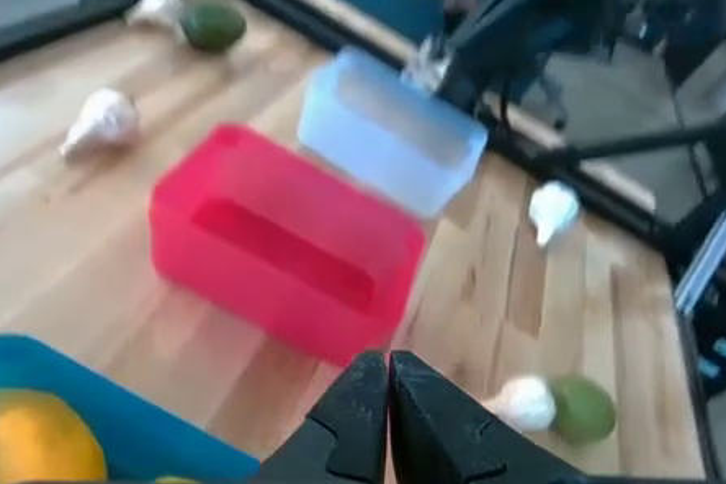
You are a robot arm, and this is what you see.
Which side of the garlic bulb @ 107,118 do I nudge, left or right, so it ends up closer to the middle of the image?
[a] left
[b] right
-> a
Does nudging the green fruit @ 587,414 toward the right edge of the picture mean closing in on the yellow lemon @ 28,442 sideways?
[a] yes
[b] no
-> b
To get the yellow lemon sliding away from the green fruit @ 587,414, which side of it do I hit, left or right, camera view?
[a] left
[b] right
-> b
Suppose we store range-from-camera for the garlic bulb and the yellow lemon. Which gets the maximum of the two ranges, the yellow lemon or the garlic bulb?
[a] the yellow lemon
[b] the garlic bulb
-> b
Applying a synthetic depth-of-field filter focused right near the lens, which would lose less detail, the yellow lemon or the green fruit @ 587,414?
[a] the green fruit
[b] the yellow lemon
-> b
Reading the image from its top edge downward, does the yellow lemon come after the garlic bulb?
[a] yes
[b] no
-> a
